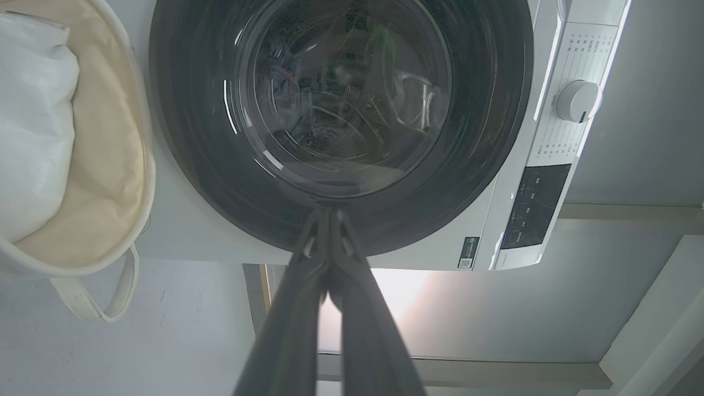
[request] Could you estimate how far the surface at column 139, row 126 is from the camera in cm? Digits only.
[reply] 41.6
[request] Depth check: is the surface at column 135, row 325 in front of the door at column 189, row 124 from the camera's point of view? (Y/N)
[reply] N
[request] What depth would a depth sensor at the camera report for the control knob at column 579, row 100 in cm? Digits only.
[reply] 44.3
[request] Is the surface at column 15, row 58 nearer than 70 centimetres to the camera or not? (Y/N)
[reply] Y
[request] Is the surface at column 168, row 355 in front of the surface at column 532, row 217, as seen from the camera? (Y/N)
[reply] N
[request] In this picture, how far from the camera is the surface at column 309, row 22 in cm? Digits only.
[reply] 40.6
[request] Check whether the distance from the camera to the surface at column 441, row 100 exceeds 20 centimetres. (Y/N)
[reply] Y
